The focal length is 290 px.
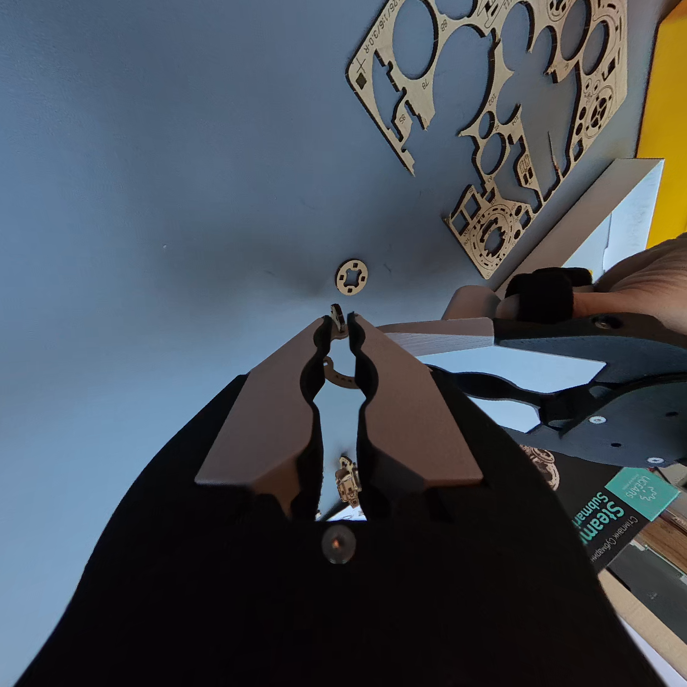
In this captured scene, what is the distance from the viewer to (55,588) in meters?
0.18

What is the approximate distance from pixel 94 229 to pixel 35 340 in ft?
0.17

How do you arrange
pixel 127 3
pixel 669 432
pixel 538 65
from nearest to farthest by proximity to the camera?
pixel 127 3 < pixel 669 432 < pixel 538 65

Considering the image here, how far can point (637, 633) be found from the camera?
31.2 centimetres

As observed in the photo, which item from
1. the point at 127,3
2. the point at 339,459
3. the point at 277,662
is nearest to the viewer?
the point at 277,662

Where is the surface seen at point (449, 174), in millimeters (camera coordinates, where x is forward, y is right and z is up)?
(176, 65, 103)

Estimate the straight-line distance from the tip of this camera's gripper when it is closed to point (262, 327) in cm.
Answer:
4.6

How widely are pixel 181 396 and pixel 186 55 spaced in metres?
0.15

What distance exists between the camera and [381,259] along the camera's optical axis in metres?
0.18

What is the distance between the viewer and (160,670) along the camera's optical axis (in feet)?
0.12

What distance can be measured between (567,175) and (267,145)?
0.24 meters

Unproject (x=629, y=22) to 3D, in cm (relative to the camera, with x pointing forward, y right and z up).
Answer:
(18.7, 18.5, 20.8)

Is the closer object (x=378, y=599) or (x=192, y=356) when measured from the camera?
(x=378, y=599)

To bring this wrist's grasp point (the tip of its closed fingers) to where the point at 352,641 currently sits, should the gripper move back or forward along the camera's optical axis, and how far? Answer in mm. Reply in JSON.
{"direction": "back", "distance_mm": 113}

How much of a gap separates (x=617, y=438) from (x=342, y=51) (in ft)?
0.69

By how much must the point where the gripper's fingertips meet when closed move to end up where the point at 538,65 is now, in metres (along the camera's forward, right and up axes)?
(0.016, 0.116, 0.150)

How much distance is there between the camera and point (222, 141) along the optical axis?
0.12 metres

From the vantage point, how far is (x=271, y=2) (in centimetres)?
10.3

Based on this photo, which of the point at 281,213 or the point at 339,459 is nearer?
the point at 281,213

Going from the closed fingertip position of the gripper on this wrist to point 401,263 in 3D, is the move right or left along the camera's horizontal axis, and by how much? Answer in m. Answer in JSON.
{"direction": "right", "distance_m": 0.040}

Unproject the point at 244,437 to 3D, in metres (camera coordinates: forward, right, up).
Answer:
(0.074, -0.026, -0.024)

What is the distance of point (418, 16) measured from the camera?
0.13 m

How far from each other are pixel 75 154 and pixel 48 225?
2.6 cm

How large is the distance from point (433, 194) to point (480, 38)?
71 mm

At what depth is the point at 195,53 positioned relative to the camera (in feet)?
0.33

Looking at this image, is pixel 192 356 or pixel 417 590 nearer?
pixel 417 590

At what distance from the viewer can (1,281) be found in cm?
10.3
